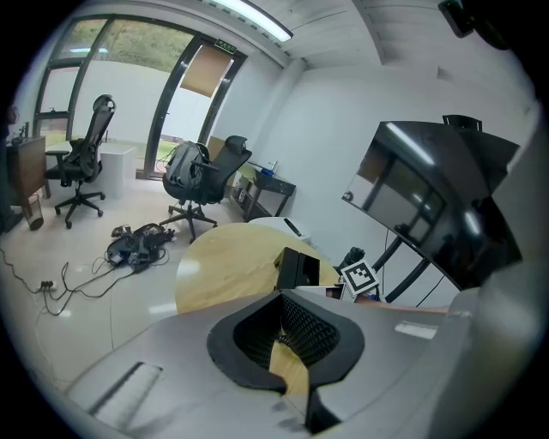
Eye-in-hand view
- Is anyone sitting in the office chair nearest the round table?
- No, nobody is.
- how far away is the spot @ (300,267) from the surface at (238,108)
- 2273 mm
- Please compare the spot @ (300,267) and the surface at (193,227) and say which is nearer to the camera.
- The spot @ (300,267)
- For this image, determine the depth of the surface at (296,211).
- 1424 mm
- What's the depth to the surface at (221,117)?
- 1537 mm
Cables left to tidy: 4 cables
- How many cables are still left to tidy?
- 4 cables
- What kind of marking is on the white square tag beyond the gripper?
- A black-and-white square marker pattern
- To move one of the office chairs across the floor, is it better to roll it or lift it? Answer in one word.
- Roll
